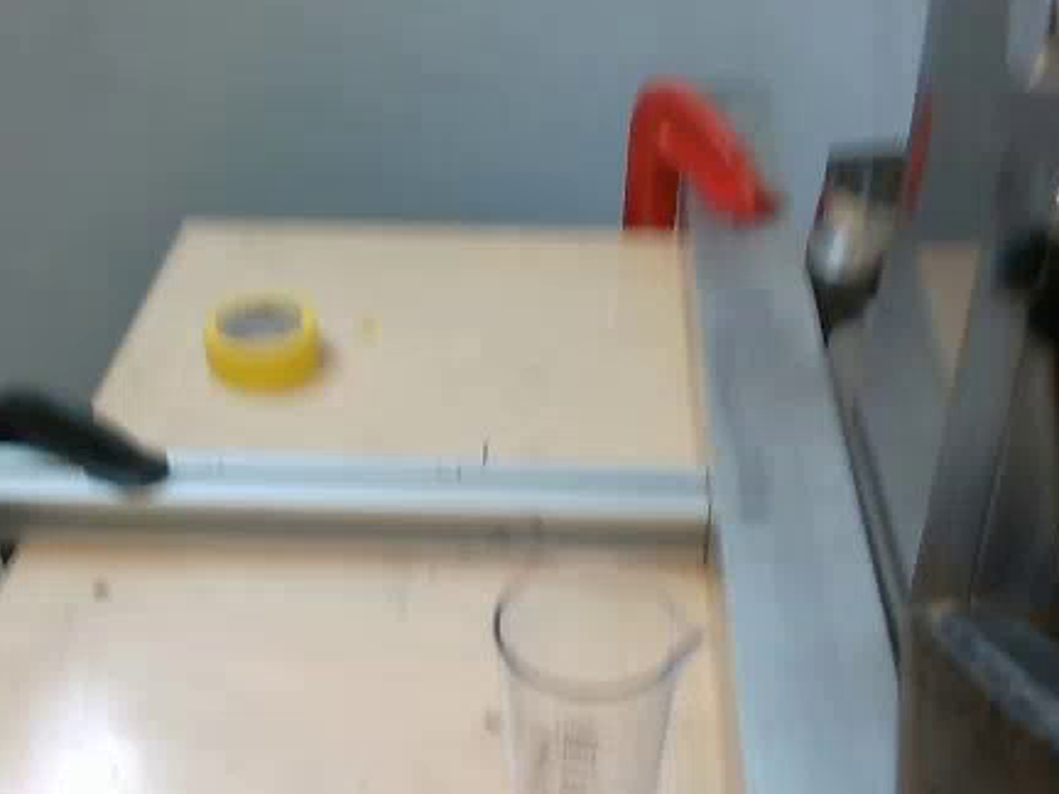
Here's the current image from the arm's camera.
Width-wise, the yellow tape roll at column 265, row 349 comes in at 0.053 metres.
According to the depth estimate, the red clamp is 0.768 metres from the camera.
